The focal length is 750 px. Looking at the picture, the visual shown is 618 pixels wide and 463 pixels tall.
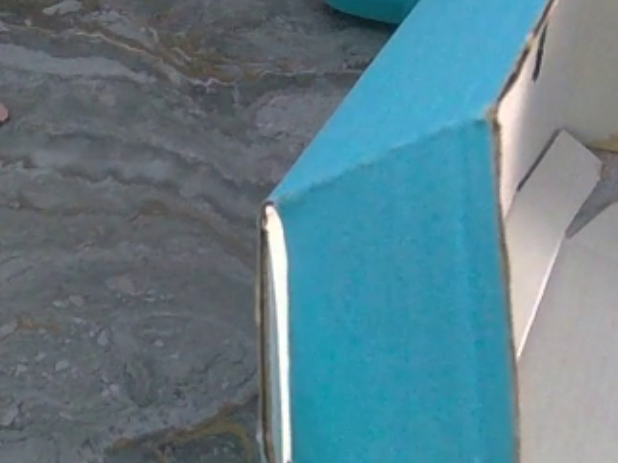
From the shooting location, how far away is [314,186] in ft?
0.223

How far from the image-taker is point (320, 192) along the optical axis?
0.222ft

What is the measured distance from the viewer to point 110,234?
26.4 centimetres

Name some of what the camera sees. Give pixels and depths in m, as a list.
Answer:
- paper box (406, 360): 0.063 m

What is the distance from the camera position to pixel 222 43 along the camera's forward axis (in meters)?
0.329

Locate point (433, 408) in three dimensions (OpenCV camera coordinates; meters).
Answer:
(0.010, 0.015, 0.062)

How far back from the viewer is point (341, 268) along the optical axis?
6.7 cm

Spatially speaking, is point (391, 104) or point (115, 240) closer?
point (391, 104)

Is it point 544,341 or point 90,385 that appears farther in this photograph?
point 544,341

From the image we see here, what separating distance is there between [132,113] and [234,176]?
5.0 centimetres

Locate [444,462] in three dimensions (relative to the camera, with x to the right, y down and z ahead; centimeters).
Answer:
(1.1, 1.9, 6.1)

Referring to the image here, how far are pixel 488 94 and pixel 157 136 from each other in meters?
0.244

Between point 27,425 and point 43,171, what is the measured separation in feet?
0.327

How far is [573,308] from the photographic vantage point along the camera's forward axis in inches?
10.80

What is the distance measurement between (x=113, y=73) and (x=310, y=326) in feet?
0.867

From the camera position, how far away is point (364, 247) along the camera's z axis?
0.215 feet

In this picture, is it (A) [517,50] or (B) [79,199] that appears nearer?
(A) [517,50]

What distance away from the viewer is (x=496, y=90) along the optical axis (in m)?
0.063
